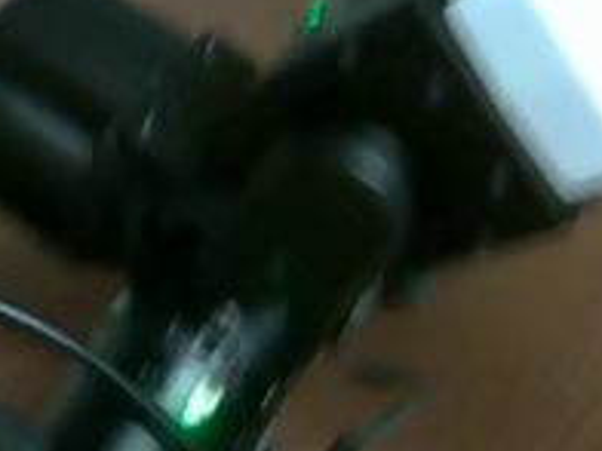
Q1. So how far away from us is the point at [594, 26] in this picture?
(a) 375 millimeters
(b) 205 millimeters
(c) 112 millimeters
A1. b

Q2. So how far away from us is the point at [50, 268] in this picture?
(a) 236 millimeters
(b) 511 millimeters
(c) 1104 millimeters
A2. b

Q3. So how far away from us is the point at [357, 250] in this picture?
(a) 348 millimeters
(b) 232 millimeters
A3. b

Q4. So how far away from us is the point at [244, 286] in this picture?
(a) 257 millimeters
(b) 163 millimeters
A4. a

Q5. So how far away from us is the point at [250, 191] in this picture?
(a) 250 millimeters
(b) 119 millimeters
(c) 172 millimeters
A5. a

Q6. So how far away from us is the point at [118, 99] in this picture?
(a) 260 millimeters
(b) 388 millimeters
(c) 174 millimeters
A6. a

